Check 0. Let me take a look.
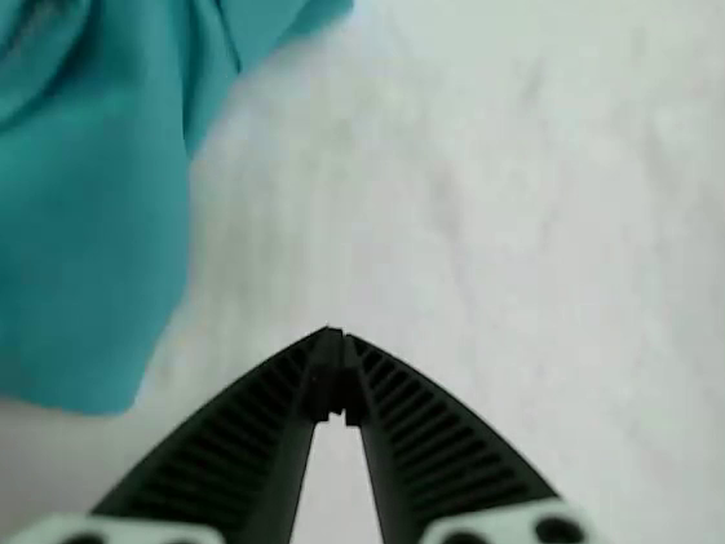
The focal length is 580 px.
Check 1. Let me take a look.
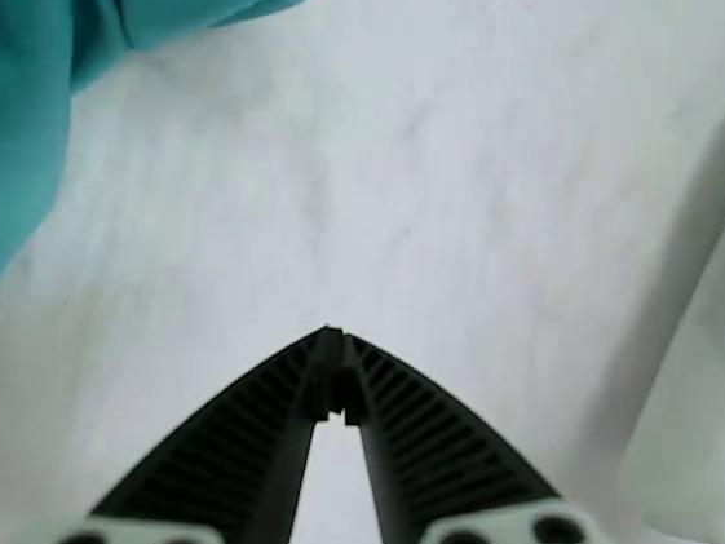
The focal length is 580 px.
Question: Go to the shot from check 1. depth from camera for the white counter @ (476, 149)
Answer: 6.8 inches

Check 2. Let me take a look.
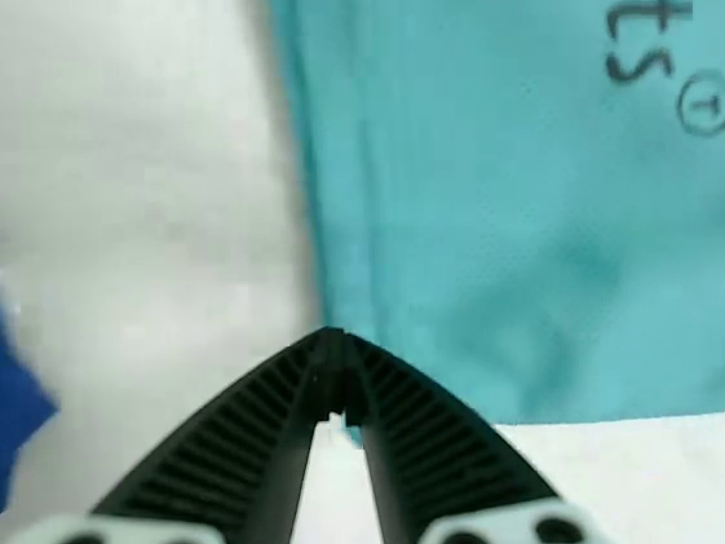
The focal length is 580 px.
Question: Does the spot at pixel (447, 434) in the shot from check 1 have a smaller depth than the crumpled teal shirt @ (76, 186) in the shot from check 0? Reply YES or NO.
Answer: YES

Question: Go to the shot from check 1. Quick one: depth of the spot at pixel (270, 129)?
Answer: 6.6 inches

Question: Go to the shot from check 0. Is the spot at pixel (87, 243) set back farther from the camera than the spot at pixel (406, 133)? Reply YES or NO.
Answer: NO

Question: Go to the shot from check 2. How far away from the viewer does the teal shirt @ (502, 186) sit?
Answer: 5.2 inches

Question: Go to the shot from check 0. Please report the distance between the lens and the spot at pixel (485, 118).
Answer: 6.3 inches

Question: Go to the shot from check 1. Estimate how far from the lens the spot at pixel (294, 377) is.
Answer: 4.5 inches

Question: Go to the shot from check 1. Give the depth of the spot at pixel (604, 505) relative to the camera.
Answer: 8.9 inches

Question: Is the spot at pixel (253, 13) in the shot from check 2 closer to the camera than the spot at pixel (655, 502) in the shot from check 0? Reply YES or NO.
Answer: YES

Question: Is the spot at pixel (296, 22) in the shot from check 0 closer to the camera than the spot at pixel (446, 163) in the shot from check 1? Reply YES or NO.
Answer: YES

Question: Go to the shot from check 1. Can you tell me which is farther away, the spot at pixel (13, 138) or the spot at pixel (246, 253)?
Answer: the spot at pixel (246, 253)

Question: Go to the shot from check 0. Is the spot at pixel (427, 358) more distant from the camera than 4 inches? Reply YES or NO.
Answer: YES

